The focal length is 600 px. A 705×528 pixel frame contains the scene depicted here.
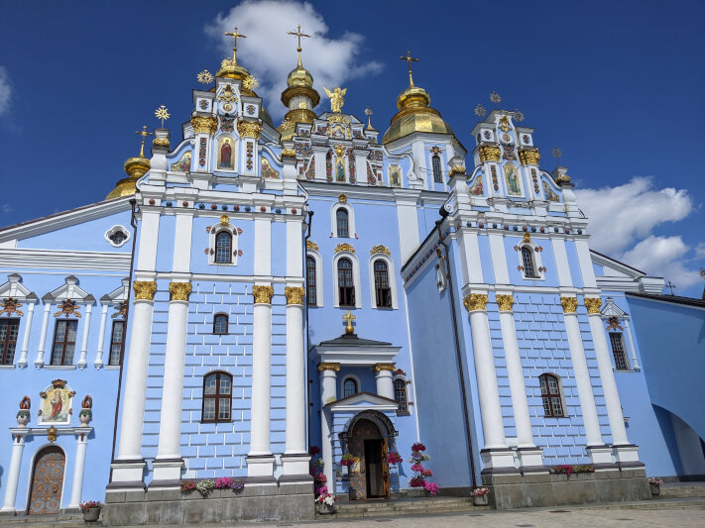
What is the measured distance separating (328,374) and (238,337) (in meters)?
4.43

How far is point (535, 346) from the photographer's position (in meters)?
19.2

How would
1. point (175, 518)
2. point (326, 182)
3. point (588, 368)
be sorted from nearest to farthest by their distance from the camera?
point (175, 518), point (588, 368), point (326, 182)

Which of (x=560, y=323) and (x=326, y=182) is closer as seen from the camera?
(x=560, y=323)

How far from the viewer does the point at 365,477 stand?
778 inches

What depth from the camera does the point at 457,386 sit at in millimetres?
18891

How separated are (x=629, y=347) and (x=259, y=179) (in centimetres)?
1546

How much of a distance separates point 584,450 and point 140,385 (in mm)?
13111

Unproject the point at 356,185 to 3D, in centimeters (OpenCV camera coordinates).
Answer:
(17, -328, 2508)

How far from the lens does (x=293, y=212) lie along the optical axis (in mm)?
19125

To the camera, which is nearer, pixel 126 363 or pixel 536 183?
pixel 126 363

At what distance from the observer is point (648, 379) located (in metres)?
22.5

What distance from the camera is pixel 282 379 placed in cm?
1705

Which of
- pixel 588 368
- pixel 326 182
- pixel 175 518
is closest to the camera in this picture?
pixel 175 518

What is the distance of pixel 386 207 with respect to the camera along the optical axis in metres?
25.3

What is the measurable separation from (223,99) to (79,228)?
7.57m

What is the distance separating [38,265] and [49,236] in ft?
4.12

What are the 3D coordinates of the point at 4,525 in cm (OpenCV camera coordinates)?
(-879, 661, 1516)

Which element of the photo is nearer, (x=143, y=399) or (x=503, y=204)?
(x=143, y=399)

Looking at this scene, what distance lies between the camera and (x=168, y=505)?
49.4 feet

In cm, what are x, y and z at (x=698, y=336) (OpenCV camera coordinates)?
(1187, 248, 2058)

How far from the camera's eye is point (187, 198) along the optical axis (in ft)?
60.5

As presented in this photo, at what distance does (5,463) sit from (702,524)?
19.1m
